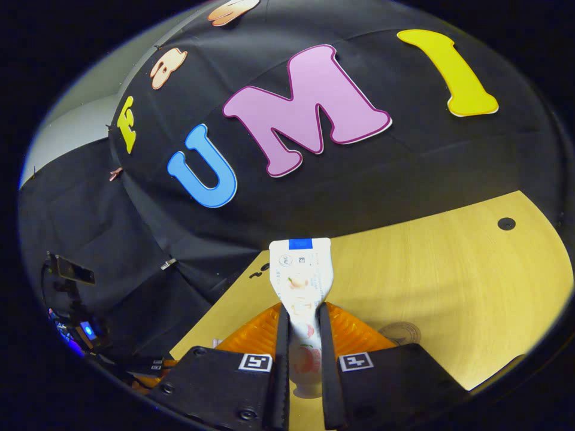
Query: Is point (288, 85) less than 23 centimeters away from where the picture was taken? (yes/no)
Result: No.
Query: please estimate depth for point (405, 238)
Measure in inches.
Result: 18.6
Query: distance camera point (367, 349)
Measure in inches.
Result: 2.6
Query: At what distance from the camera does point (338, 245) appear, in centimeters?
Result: 66.4
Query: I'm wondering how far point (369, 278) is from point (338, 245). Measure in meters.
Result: 0.246
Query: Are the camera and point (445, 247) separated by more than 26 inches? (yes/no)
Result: No.
